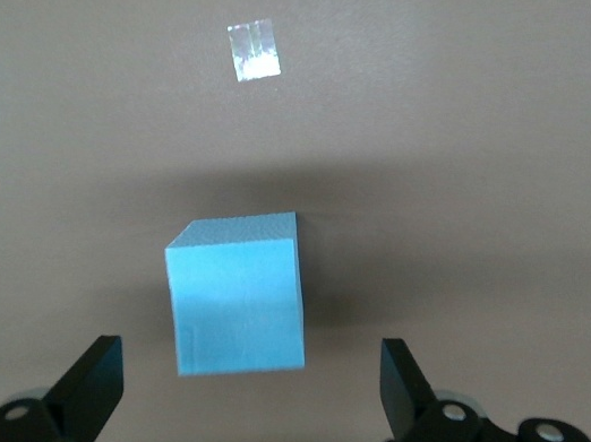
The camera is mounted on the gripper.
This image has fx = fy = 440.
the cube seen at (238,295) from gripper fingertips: 2.7 cm.
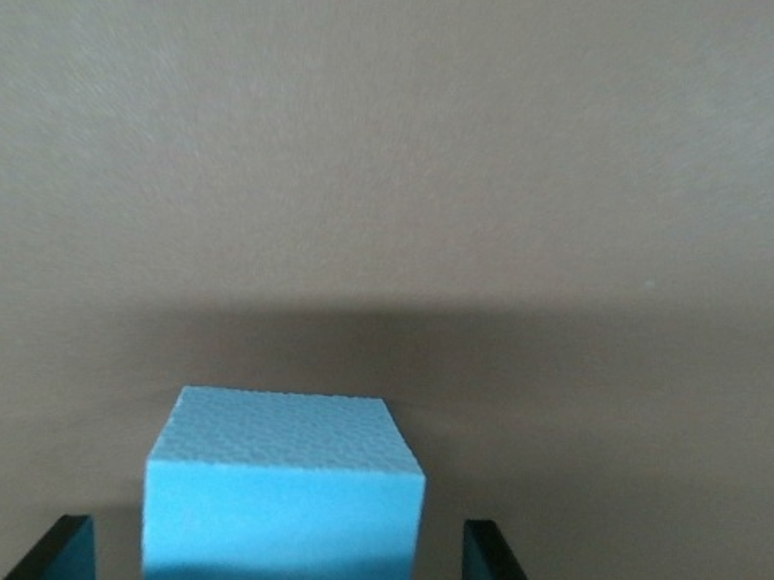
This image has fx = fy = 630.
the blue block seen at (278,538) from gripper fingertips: 3.6 cm.
